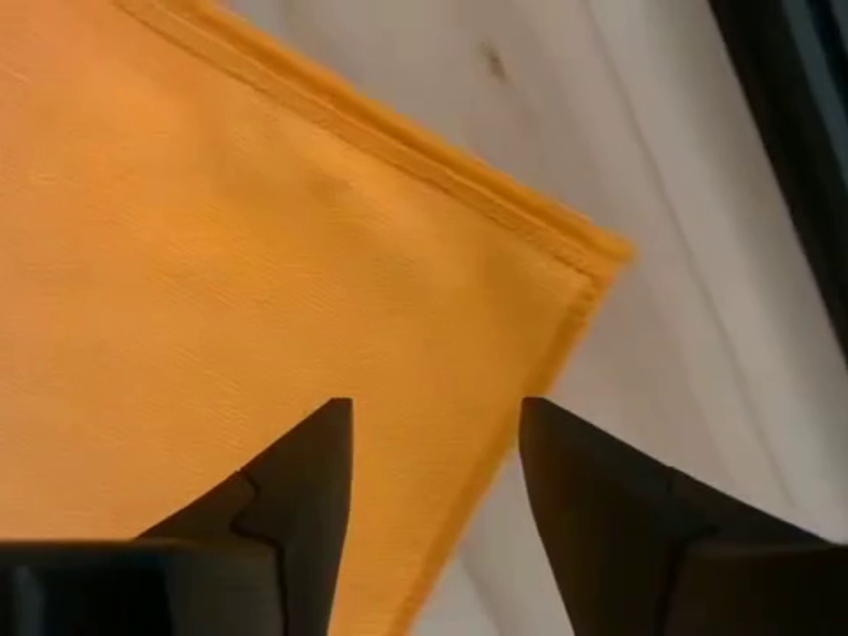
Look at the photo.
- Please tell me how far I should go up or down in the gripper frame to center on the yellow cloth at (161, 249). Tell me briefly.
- Shift 24 millimetres up.
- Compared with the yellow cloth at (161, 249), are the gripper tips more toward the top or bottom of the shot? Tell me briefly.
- The gripper tips are closer to the bottom edge than the yellow cloth at (161, 249).
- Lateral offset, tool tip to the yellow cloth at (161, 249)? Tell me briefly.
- 65 millimetres to the left, roughly.
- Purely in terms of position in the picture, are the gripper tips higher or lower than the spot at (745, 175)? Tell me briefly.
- The gripper tips are lower in the picture.
